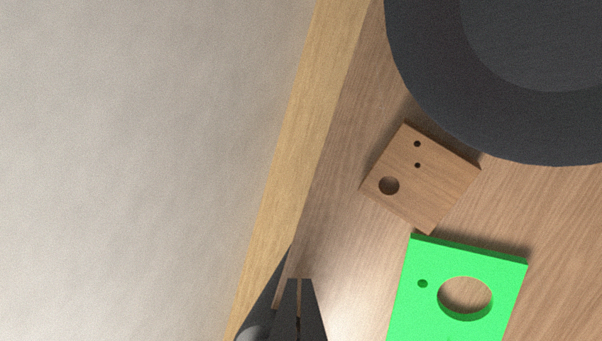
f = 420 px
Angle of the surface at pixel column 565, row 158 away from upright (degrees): 76
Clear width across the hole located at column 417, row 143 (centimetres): 0.5
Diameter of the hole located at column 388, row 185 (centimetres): 1.6
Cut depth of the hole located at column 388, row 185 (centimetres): 0.8
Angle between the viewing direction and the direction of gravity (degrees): 25
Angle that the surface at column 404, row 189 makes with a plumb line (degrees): 90
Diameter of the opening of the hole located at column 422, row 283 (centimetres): 0.9
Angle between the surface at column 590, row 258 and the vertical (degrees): 90
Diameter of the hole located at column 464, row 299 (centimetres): 4.3
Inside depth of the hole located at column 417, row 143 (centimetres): 0.9
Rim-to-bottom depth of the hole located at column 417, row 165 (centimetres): 0.6
